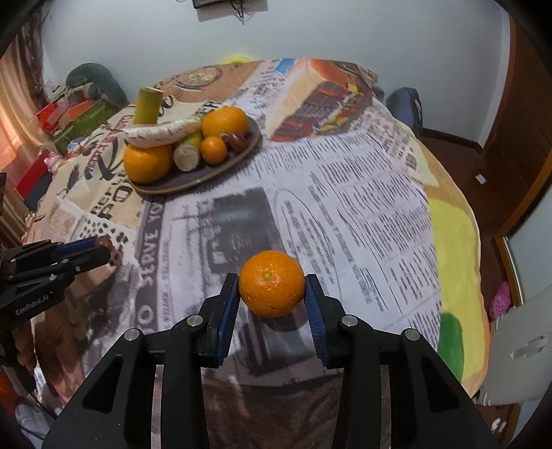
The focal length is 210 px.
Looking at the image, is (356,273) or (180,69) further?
(180,69)

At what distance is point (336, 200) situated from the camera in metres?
0.201

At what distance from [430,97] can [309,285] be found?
174.7 cm

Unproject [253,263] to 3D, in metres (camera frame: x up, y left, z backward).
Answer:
(-0.019, 0.009, -0.115)

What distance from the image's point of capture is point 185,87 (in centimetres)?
43.7

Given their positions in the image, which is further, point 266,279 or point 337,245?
point 337,245

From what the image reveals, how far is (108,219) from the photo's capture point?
0.708 ft

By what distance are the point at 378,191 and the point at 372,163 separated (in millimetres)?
46

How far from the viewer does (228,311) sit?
87mm

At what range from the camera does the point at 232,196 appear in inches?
8.48

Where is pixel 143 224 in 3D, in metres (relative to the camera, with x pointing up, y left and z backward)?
(0.005, 0.137, -0.203)

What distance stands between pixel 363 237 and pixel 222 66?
645mm

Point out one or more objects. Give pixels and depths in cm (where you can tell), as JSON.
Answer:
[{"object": "printed newspaper-pattern cloth", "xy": [345, 193], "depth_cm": 20.6}, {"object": "grey chair", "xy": [524, 345]}, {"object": "small orange tangerine", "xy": [271, 288], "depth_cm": 10.4}]

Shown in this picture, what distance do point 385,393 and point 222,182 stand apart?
24.9 cm

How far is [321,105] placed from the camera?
1.062 ft

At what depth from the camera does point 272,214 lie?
20.0 cm

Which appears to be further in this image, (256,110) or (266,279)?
(256,110)

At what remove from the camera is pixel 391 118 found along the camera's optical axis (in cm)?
32.2
